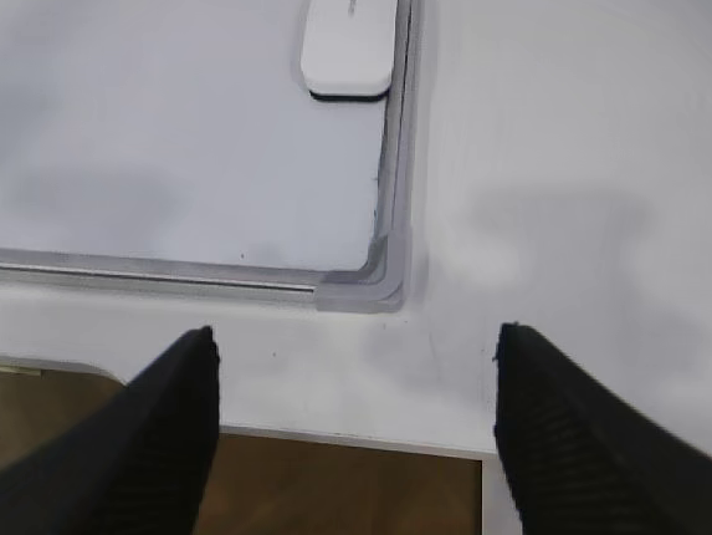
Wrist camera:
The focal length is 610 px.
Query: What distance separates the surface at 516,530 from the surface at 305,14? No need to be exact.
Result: Roughly 0.38 m.
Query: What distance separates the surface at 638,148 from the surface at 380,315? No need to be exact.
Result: Roughly 0.20 m.
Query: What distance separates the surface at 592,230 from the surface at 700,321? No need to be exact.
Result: Roughly 0.07 m.
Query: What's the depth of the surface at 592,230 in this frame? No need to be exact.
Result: Roughly 0.36 m.
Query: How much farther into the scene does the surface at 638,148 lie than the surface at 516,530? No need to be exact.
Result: Roughly 0.10 m.
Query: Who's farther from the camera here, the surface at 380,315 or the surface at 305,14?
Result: The surface at 305,14.
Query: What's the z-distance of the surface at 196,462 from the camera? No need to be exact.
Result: Roughly 0.11 m.
